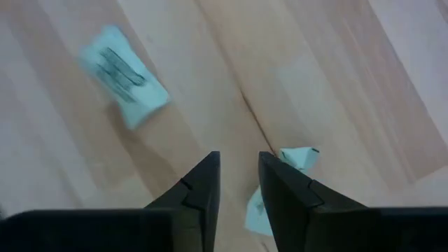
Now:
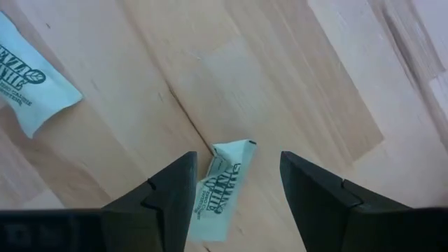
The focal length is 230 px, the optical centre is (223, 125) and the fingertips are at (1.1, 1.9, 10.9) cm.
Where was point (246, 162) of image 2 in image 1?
[309, 168]
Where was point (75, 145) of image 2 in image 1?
[162, 138]
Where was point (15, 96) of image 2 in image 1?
[122, 95]
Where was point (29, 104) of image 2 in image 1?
[132, 102]
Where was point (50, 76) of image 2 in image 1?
[148, 80]
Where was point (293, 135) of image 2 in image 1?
[355, 148]
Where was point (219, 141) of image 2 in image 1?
[285, 146]
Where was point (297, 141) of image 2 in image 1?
[359, 155]
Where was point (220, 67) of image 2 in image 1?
[290, 80]
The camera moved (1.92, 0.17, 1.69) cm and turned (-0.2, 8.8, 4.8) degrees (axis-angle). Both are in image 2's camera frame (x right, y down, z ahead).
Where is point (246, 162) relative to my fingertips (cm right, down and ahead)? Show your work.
Same point in image 1: (309, 168)
Lens distortion: small
Corrected for the turn = (309, 168) rotated by (0.2, -8.8, -4.8) degrees = (274, 160)
Disparity in x = 274 - 246 = 28 px
Pixels from centre = 274 - 223 = 51 px
Depth = (focal length * move right - pixels from centre * move ahead) / disparity = (230 * 1.92 - 51 * 1.69) / 28 = (441.6 - 86.19) / 28 = 355.41 / 28 = 12.7 cm
Right of the camera = (x - centre x) * depth / focal length = (246 - 223) * 12.7 / 230 = 1.3 cm
Down from the camera = (y - centre y) * depth / focal length = (162 - 125) * 12.7 / 230 = 2.0 cm
Offset = (right, down, depth) - fingertips = (1.3, 2.0, 12.7) - (1.1, 1.9, 10.9) = (0.2, 0.1, 1.8) cm
Between the fingers? no
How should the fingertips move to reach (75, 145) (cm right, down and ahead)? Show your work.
Same point in image 1: (162, 138)
Lens distortion: small
Corrected for the turn = (162, 138) rotated by (0.2, -8.8, -4.8) degrees = (124, 145)
Disparity in x = 124 - 75 = 49 px
Pixels from centre = 124 - 223 = -99 px
Depth = (focal length * move right - pixels from centre * move ahead) / disparity = (230 * 1.92 - (-99) * 1.69) / 49 = (441.6 - (-167.31)) / 49 = 608.91 / 49 = 12.4 cm
Right of the camera = (x - centre x) * depth / focal length = (75 - 223) * 12.4 / 230 = -8.0 cm
Down from the camera = (y - centre y) * depth / focal length = (145 - 125) * 12.4 / 230 = 1.1 cm
Offset = (right, down, depth) - fingertips = (-8.0, 1.1, 12.4) - (1.1, 1.9, 10.9) = (-9.1, -0.8, 1.5) cm
Between the fingers? no
